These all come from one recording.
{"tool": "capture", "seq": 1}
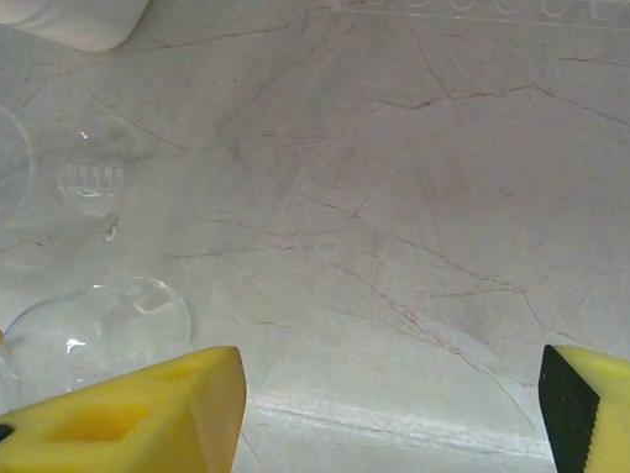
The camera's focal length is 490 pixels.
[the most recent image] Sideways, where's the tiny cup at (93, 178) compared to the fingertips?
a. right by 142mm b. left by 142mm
b. left by 142mm
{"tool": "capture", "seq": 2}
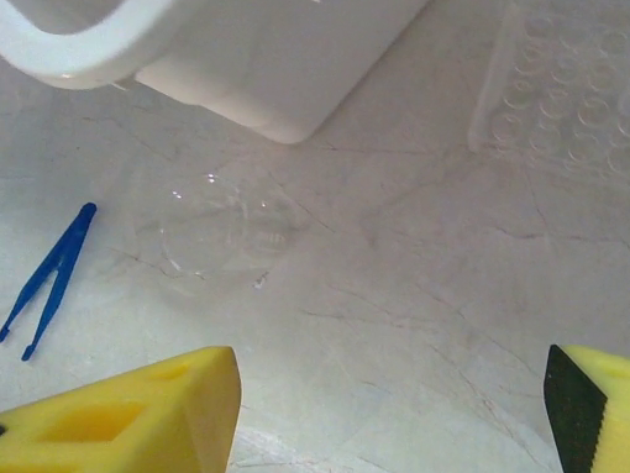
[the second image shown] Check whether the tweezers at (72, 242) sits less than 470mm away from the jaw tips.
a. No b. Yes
b. Yes
